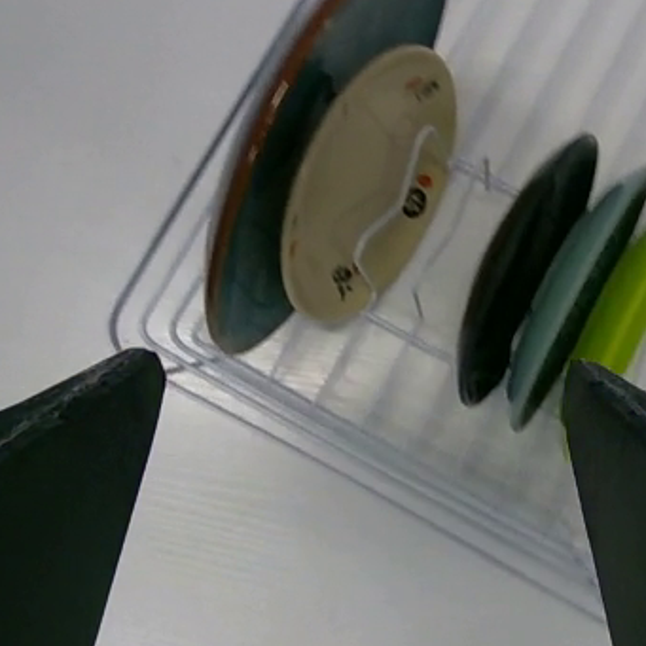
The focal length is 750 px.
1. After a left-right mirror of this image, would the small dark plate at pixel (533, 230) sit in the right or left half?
left
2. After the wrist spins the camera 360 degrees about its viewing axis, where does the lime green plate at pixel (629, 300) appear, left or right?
right
